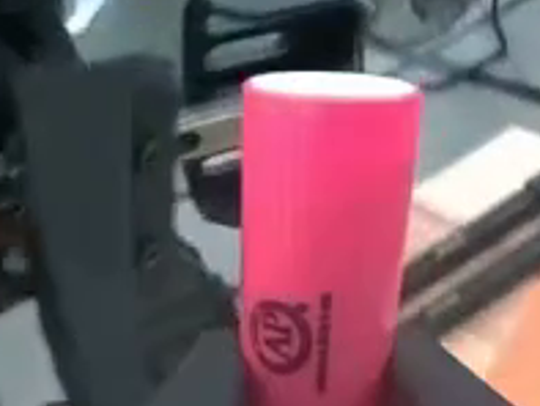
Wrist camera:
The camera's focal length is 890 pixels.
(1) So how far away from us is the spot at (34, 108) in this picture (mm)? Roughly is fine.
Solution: 152 mm
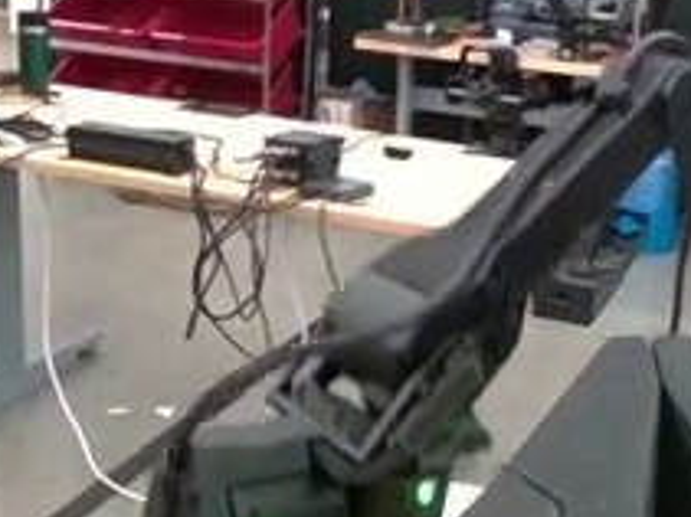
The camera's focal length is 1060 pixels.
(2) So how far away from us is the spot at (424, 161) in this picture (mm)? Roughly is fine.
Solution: 2552 mm
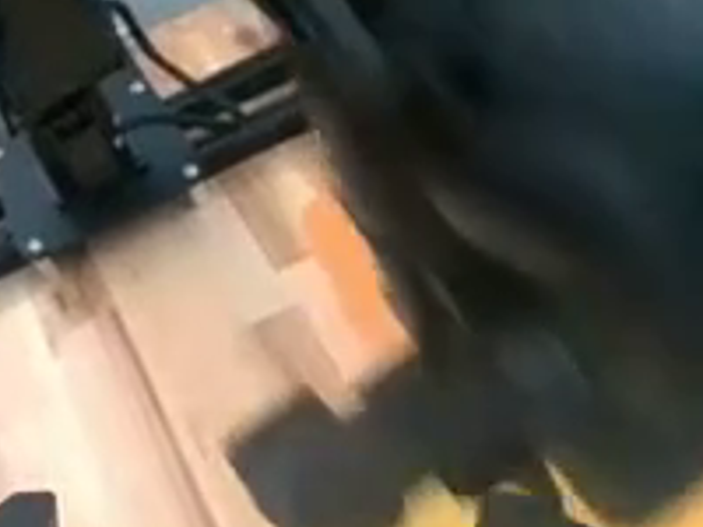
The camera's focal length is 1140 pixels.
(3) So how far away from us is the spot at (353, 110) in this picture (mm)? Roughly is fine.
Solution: 252 mm
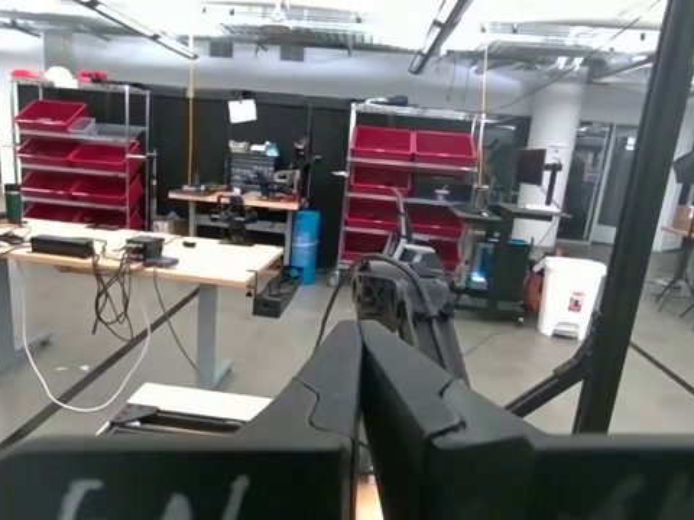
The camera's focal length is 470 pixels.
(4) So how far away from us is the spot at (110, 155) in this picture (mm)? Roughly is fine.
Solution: 4953 mm
